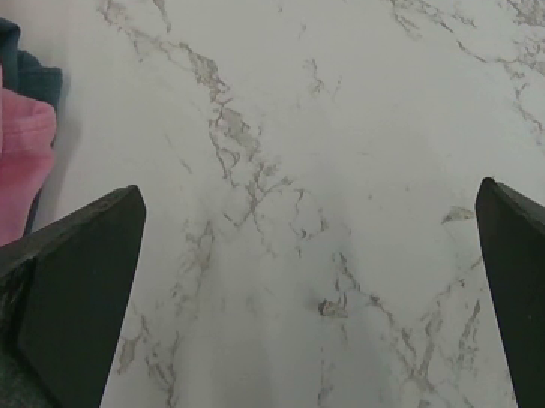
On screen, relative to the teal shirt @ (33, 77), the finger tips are lower.
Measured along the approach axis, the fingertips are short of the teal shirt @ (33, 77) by 0.087 m.
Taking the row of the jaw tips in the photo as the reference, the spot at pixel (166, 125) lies above it.
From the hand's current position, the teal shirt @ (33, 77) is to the left.
